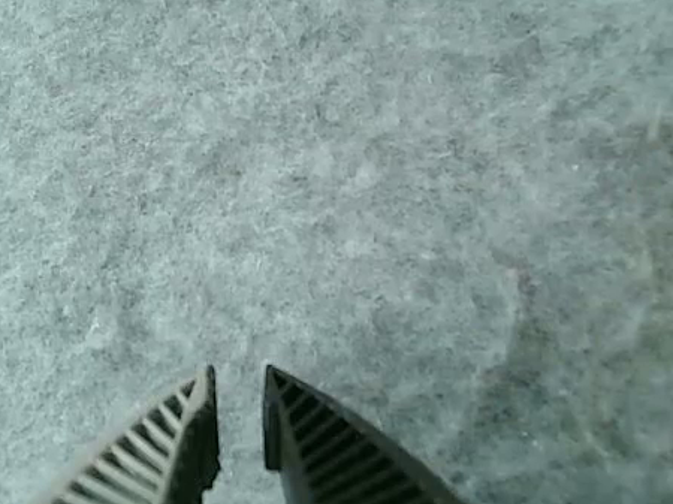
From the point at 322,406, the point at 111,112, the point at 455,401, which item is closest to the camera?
the point at 322,406

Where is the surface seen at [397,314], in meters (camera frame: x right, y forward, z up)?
(0.014, 0.156, -0.014)

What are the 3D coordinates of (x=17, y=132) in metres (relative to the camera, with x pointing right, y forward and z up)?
(-0.096, 0.199, 0.036)

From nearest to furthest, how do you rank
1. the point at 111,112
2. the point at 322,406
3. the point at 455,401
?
the point at 322,406, the point at 455,401, the point at 111,112

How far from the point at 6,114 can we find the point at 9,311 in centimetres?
6.3

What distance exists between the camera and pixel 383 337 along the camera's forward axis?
0.507ft

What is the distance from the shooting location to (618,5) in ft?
0.58

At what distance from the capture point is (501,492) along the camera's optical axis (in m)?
0.14

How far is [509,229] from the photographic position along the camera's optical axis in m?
0.16

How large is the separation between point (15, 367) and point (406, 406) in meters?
0.10

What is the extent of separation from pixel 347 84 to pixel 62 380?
109mm

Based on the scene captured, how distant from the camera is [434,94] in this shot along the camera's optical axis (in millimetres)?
175

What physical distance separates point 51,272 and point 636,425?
0.15 meters

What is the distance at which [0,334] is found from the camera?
180mm

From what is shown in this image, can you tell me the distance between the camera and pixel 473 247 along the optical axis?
158mm

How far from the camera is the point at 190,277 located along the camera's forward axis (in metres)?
0.17

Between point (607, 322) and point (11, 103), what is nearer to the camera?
point (607, 322)

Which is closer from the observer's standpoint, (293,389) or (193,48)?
(293,389)

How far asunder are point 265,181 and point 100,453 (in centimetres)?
9.4

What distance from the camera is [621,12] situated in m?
0.18

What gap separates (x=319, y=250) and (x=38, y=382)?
8.3 centimetres

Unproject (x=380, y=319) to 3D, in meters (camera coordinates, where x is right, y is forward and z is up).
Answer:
(0.010, 0.156, -0.015)
